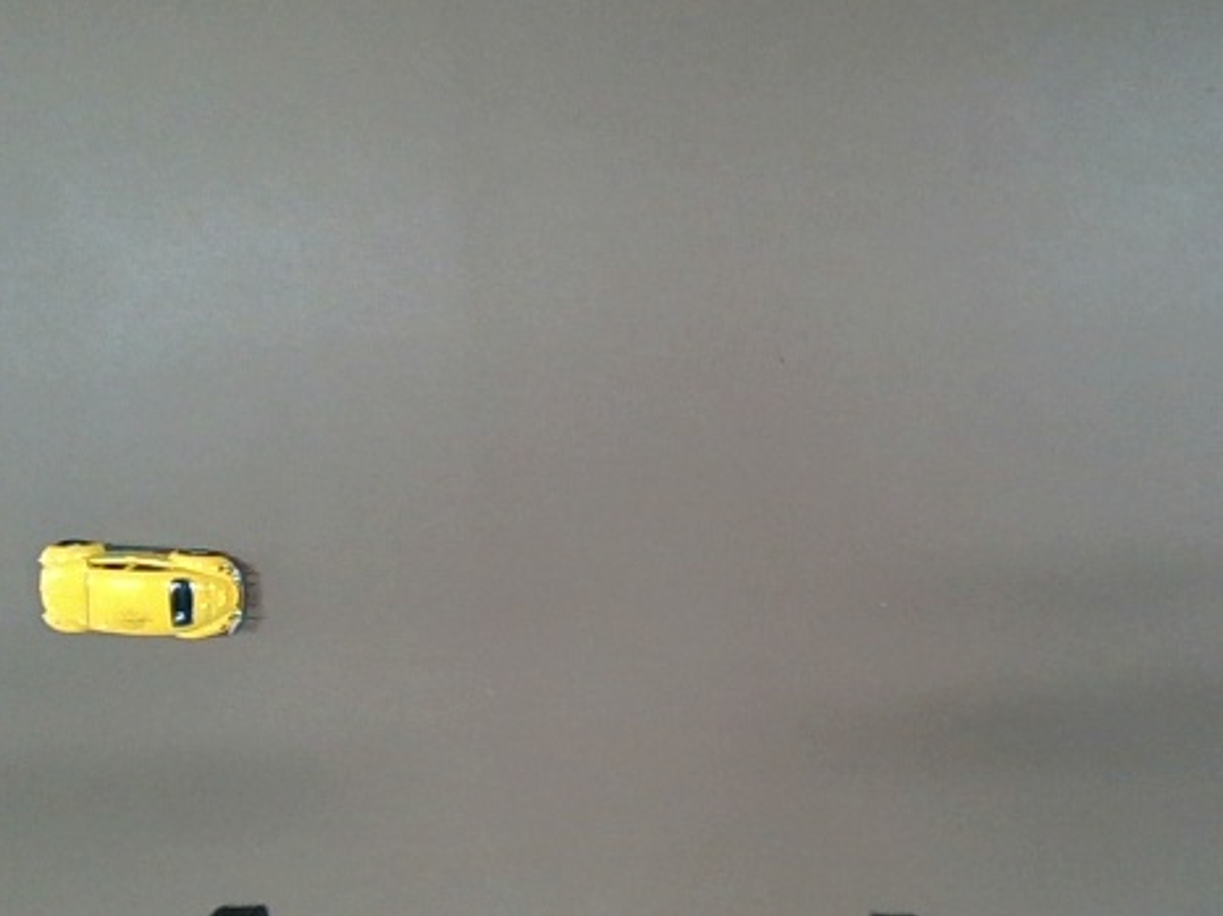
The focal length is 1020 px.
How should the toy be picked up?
Grip it gently across its sides.
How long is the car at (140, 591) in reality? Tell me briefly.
Along its longest axis, the car at (140, 591) measures 10.8 cm.
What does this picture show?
A yellow toy car sits on a plain grey surface, with two dark tips just visible at the bottom edge of the view.
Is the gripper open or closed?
Open
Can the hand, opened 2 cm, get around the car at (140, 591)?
No.
